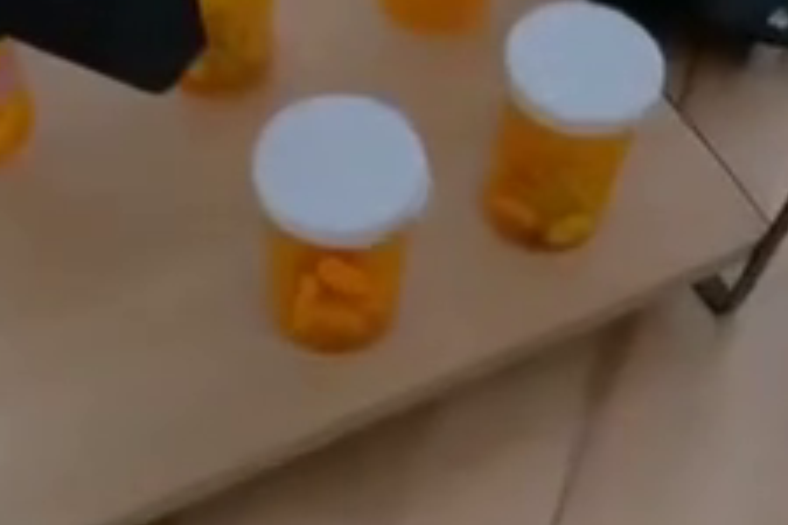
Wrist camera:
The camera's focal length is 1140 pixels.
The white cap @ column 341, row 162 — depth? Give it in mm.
About 293 millimetres.
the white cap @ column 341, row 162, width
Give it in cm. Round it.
About 5 centimetres.
